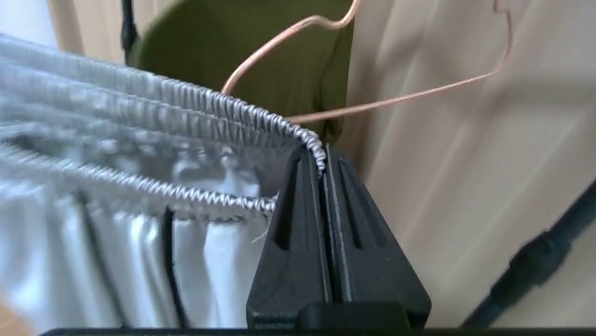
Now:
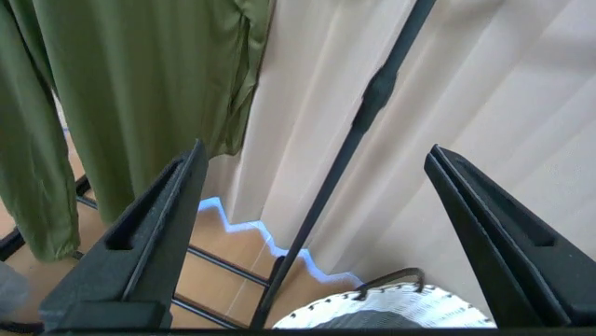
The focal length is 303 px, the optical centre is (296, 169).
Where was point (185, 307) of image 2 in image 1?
out of view
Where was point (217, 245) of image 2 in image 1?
out of view
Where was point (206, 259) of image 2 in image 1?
out of view
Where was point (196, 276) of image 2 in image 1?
out of view
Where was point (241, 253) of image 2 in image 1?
out of view
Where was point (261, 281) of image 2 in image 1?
out of view
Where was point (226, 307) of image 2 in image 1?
out of view
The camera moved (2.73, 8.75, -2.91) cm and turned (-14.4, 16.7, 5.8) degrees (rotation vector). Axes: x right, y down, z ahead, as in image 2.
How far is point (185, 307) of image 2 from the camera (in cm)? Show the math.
Match in image 1: out of view, so can't triangulate
Depth ≈ 84.0 cm
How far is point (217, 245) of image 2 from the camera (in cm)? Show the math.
Match in image 1: out of view, so can't triangulate
Depth ≈ 98.6 cm
